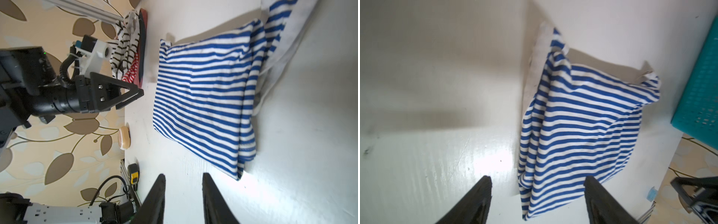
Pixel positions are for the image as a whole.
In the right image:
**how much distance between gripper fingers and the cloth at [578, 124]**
8.7 centimeters.

